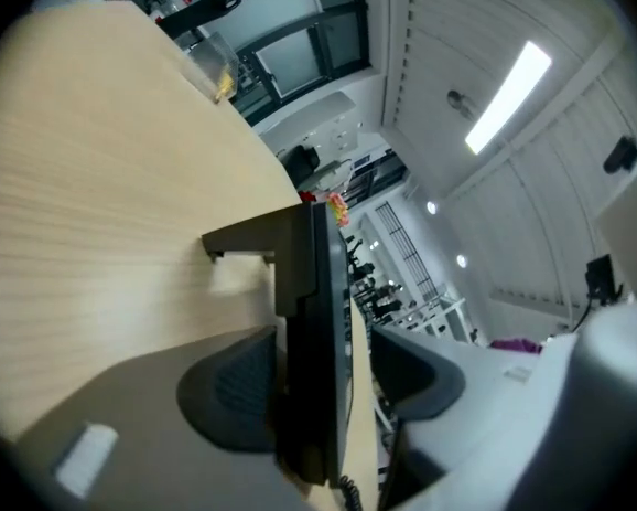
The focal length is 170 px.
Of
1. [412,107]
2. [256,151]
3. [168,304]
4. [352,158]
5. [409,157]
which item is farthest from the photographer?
[352,158]

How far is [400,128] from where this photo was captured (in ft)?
7.717

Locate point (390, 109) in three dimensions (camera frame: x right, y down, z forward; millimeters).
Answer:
(1238, -2490, 2141)

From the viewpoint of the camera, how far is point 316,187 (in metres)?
3.457

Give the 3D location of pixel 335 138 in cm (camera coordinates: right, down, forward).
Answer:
(23.1, -158.8, 196.3)

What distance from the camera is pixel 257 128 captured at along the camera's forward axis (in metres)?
1.743

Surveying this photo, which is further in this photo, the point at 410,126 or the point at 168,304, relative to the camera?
the point at 410,126

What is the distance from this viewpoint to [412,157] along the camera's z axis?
7.888 ft

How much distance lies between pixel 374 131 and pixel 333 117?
1661mm

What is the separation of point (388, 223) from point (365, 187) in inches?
53.34

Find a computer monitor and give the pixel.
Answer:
(312,302)

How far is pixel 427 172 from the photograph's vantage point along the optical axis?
91.64 inches

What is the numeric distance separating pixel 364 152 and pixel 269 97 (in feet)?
7.625

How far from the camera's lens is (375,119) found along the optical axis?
238.1cm

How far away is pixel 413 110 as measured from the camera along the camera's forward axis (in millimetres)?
1796

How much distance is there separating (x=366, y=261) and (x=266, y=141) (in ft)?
13.568

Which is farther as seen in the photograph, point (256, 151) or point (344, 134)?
point (344, 134)

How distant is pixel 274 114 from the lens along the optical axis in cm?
170.7
